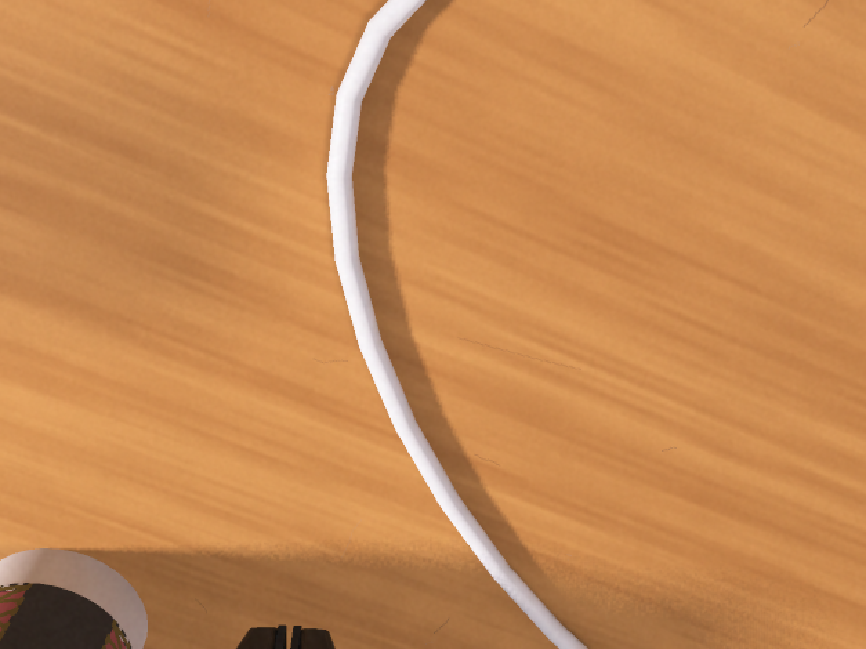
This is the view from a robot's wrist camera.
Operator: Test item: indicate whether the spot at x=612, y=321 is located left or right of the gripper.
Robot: In this image, the spot at x=612, y=321 sits on the gripper's right.
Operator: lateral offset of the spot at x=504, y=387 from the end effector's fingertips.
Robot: With respect to the gripper tips, the lateral displacement of the spot at x=504, y=387 is 1.7 in right.
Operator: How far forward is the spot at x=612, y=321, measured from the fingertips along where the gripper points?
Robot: Depth-wise, along the approach, the spot at x=612, y=321 lies in front of the fingers by 4.6 in.
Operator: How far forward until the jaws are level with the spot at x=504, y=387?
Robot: The fingertips would come level with the spot at x=504, y=387 after a forward move of 4.7 in.
